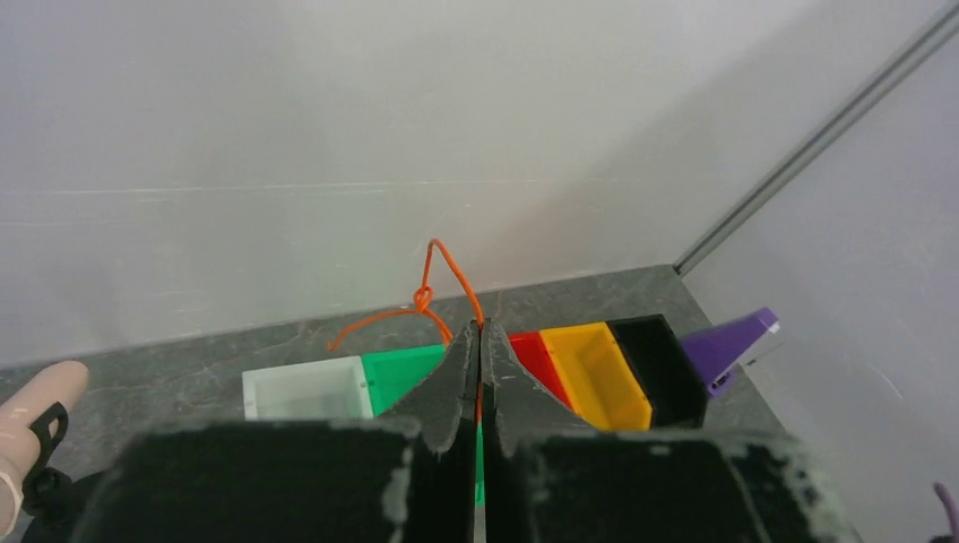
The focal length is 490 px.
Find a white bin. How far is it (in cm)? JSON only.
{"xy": [308, 390], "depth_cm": 55.2}
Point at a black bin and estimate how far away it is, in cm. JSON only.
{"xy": [654, 353], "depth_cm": 78.4}
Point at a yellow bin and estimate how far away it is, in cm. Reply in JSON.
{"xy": [607, 398], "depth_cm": 70.7}
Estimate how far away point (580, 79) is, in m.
0.490
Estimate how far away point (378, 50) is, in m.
0.379
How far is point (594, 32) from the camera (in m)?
0.446
